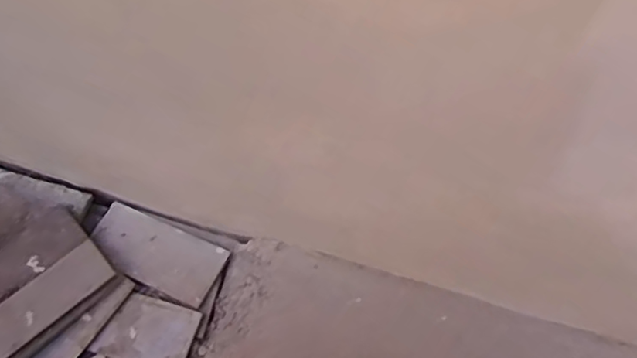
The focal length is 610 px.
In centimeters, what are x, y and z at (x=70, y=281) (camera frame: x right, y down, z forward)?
(-32.6, 13.4, 82.0)

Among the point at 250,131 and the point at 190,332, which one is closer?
the point at 250,131

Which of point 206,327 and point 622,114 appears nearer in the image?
point 622,114

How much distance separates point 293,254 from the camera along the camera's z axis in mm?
826

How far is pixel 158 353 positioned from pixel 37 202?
0.29 metres

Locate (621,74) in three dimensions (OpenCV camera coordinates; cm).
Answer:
(20.8, -7.2, 40.6)

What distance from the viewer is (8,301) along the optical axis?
82.1cm

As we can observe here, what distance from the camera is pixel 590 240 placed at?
1.888 ft

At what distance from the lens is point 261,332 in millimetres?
795

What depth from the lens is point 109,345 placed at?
32.19 inches

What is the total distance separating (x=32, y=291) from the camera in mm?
822

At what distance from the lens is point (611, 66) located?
40.5 cm

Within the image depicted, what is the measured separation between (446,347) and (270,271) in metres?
0.25

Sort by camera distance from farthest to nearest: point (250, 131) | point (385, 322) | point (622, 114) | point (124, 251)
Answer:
point (124, 251)
point (385, 322)
point (250, 131)
point (622, 114)

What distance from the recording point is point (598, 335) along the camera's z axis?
751mm

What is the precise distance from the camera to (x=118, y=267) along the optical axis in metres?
0.85

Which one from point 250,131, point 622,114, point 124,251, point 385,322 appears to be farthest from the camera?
point 124,251

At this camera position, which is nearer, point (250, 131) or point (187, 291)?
point (250, 131)

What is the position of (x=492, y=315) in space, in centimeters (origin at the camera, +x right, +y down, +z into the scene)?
(22.4, 17.4, 77.1)

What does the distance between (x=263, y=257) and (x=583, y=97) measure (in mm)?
513

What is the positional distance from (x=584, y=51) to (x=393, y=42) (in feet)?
0.43

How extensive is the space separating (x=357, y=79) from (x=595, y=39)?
0.18m

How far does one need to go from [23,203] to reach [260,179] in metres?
0.40
